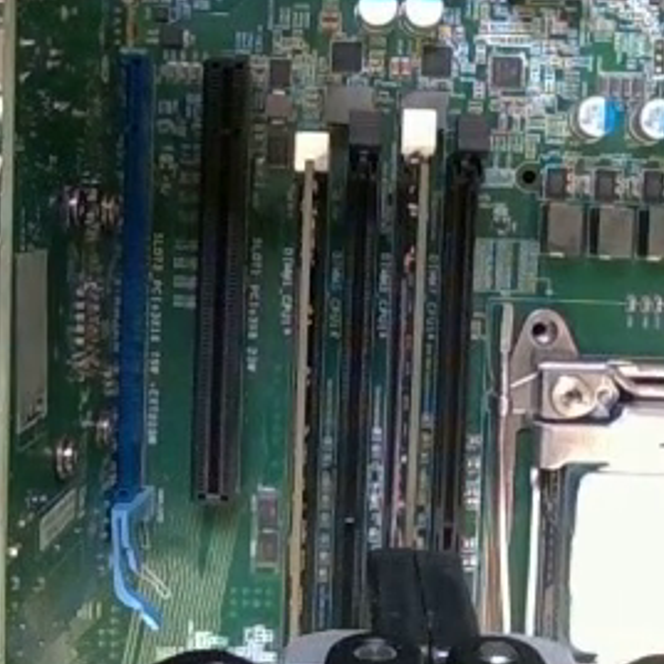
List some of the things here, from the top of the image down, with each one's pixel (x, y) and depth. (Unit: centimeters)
black PCIe slot: [362, 184]; 19.6 cm
black PCIe slot: [224, 187]; 20.2 cm

